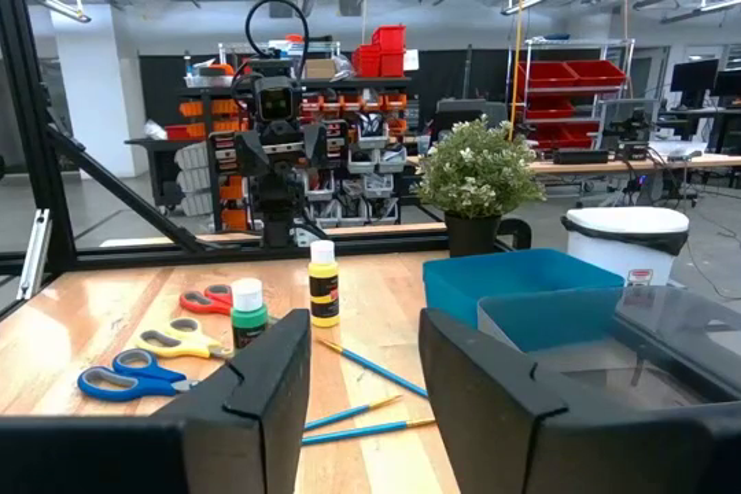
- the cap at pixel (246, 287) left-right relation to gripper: left
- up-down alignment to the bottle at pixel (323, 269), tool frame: down by 5.4 inches
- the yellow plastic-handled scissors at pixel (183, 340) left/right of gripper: left
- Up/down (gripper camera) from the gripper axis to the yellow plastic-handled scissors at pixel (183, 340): down
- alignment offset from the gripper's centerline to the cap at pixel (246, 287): left by 3.0 inches / down by 4.4 inches
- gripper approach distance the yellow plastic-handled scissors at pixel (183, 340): 12.8 inches
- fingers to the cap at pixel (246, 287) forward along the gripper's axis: 10.3 inches
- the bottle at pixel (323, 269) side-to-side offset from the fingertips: left by 0.4 inches
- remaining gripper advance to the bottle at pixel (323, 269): 14.2 inches
